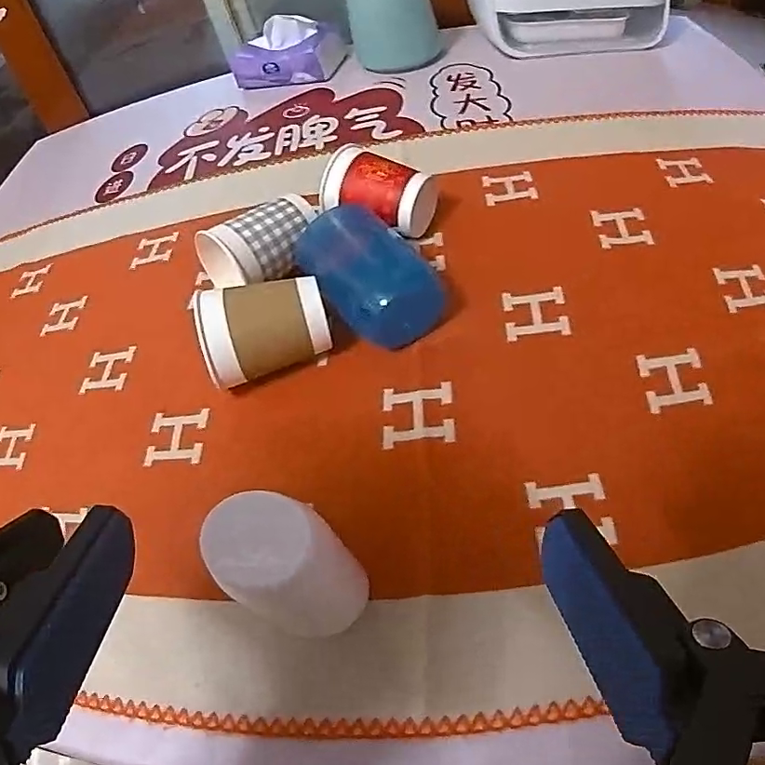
[request] depth of the tablecloth at column 592, row 398
A. 0.34m
B. 0.12m
C. 0.20m
[reply] A
[request] I'm curious how long the blue cup at column 370, row 277 is.
A. 0.19m
B. 0.12m
[reply] B
[request] Between the white cup at column 284, row 563 and the brown cup at column 261, row 332, which is further from where the shot was taken?
A. the brown cup
B. the white cup
[reply] A
[request] Distance of the blue cup at column 370, row 277 from the lens?
A. 0.38m
B. 0.76m
[reply] A
[request] how wide would u say the blue cup at column 370, row 277 is
A. 0.10m
B. 0.07m
C. 0.15m
D. 0.05m
[reply] B
